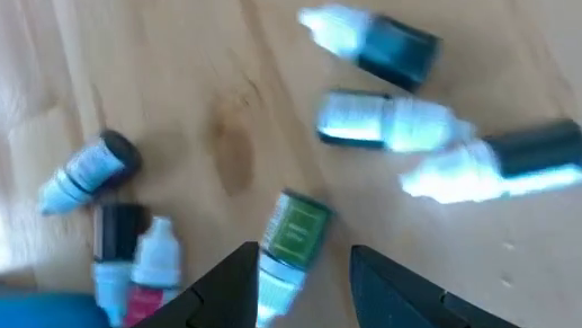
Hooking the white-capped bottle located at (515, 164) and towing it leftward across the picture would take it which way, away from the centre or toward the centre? toward the centre
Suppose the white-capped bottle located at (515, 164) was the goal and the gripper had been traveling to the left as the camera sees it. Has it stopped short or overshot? overshot
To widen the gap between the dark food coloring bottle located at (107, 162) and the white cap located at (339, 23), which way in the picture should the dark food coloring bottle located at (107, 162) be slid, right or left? left
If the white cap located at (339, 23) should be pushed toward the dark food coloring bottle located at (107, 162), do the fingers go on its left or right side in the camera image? right
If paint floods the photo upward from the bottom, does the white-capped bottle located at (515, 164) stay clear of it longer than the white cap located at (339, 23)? no
